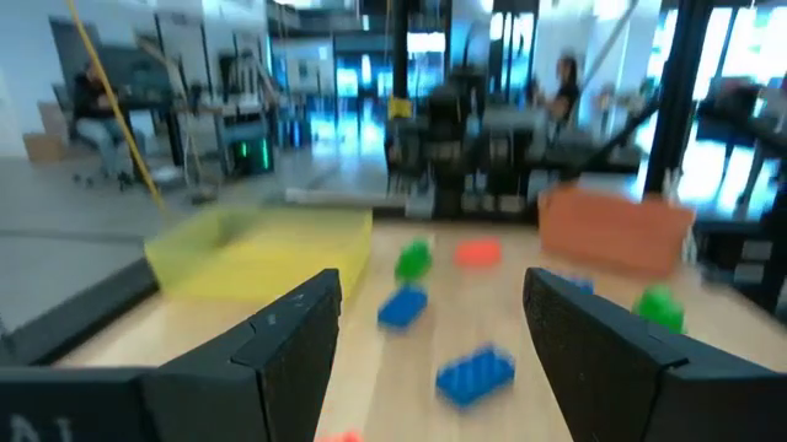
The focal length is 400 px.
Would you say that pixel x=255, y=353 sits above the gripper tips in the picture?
no

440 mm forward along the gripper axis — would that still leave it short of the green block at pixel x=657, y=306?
no

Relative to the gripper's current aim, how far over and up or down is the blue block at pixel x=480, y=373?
right 59 mm; down 174 mm

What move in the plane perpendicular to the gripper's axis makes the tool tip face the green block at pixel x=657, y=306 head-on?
right 255 mm; down 160 mm

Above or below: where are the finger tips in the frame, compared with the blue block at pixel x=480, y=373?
above

